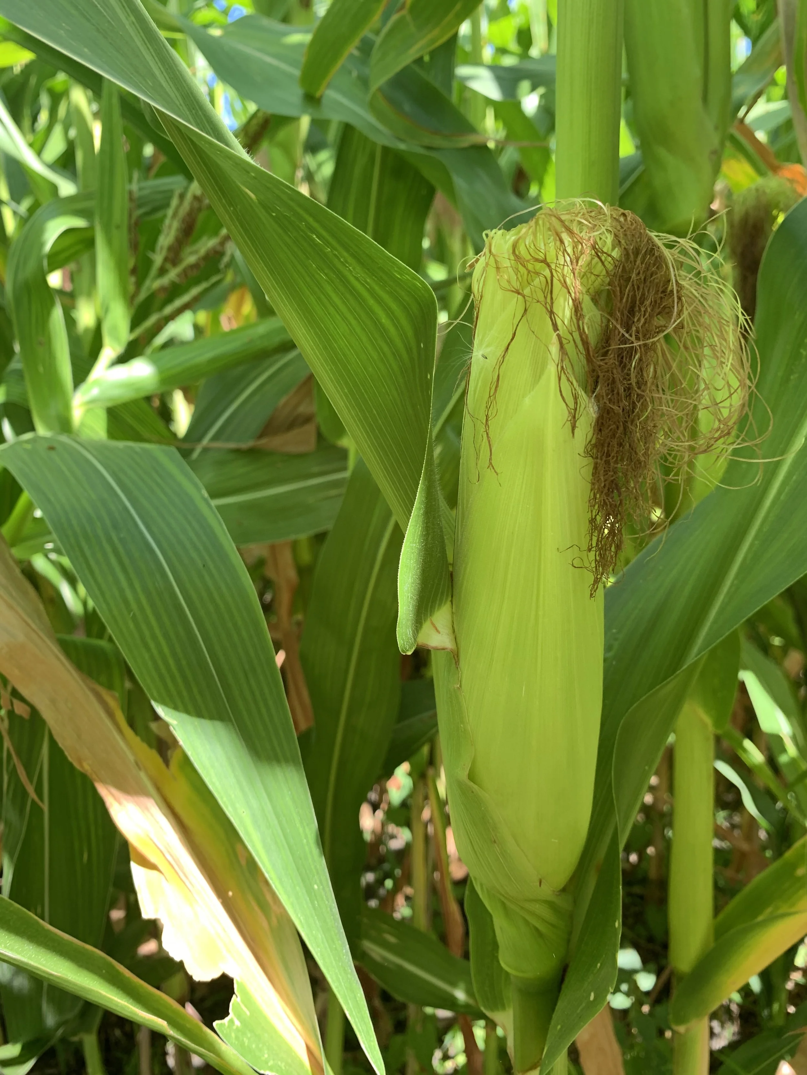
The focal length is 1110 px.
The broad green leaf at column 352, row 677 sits 51.3 centimetres from the camera.
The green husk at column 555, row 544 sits 32.3 centimetres from the camera.
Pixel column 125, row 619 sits 37.6 centimetres from the camera.
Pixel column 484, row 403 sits 32.4 centimetres from the camera.
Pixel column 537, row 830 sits 34.4 centimetres from the camera.
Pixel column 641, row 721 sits 37.0 centimetres from the camera.
